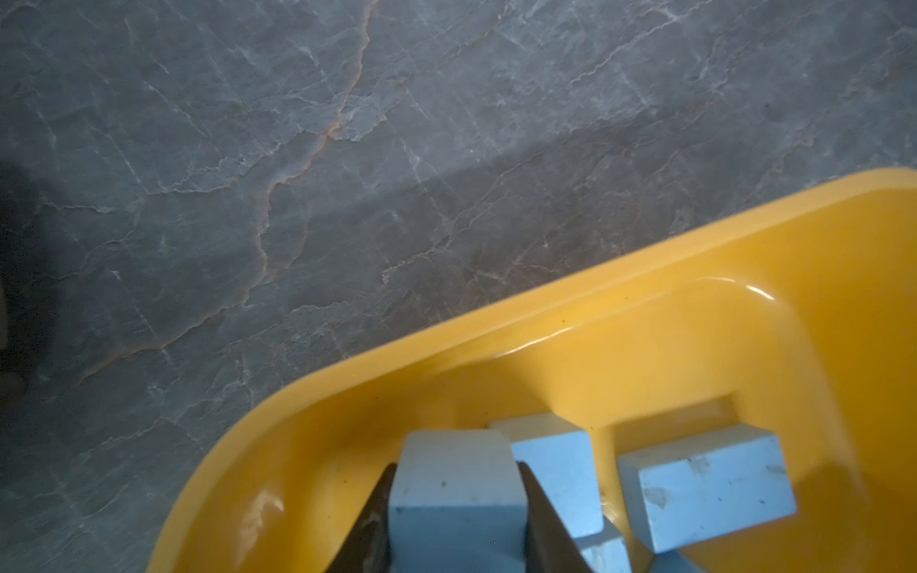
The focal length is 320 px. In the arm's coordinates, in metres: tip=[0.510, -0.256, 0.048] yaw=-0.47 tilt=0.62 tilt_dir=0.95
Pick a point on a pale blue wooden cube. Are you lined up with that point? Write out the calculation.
Pale blue wooden cube: at (456, 495)
Going straight down, the gripper lands at: (456, 470)
Error right in the image ≈ -0.003 m
Error up in the image ≈ 0.004 m
Image right, in the arm's axes = (cos(yaw), sin(yaw)) = (cos(-0.47), sin(-0.47)) = (0.892, -0.453)
Image up, in the arm's axes = (-sin(yaw), cos(yaw)) = (0.453, 0.892)
Move = error right × image right + error up × image up = -0.003 × (0.892, -0.453) + 0.004 × (0.453, 0.892) = (-0.001, 0.005) m
Goal = tip + move = (0.510, -0.256) + (-0.001, 0.005) = (0.509, -0.251) m
Length of the move = √((-0.001)² + 0.005²) = 0.005 m
Lined up (within 0.02 m)? 0.005 < 0.02, so yes
